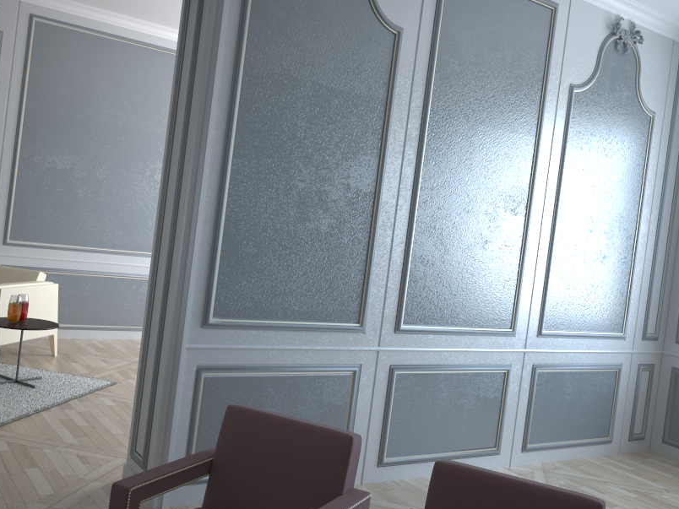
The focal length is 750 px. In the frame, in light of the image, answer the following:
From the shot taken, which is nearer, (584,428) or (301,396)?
(301,396)

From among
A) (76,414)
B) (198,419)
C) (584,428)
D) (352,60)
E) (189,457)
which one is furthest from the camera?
(584,428)

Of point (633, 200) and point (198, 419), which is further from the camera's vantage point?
point (633, 200)

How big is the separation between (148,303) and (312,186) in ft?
2.84

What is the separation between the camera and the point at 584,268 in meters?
4.39

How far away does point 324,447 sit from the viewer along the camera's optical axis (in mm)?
2187

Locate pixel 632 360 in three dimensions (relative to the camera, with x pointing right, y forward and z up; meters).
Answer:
(1.88, 4.74, -0.68)

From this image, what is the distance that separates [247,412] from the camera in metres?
2.32

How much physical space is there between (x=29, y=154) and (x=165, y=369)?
12.3ft

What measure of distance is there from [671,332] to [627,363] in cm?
43

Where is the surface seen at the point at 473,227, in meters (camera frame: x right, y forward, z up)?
(0.70, 3.86, 0.14)

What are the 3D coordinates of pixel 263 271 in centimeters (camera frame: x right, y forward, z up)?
(-32, 322, -7)

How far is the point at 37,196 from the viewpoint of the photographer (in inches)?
242

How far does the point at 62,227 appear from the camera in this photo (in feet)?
20.6

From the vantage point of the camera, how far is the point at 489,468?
410 centimetres

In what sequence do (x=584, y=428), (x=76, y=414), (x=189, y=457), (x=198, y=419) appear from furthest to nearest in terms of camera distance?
(x=584, y=428)
(x=76, y=414)
(x=198, y=419)
(x=189, y=457)

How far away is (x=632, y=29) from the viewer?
4.39 m

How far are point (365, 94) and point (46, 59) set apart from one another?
372 cm

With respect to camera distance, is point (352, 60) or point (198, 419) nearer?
point (198, 419)

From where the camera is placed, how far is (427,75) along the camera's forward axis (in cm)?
360

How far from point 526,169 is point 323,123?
51.9 inches

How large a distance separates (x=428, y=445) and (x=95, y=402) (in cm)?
203

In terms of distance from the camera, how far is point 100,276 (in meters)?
6.48
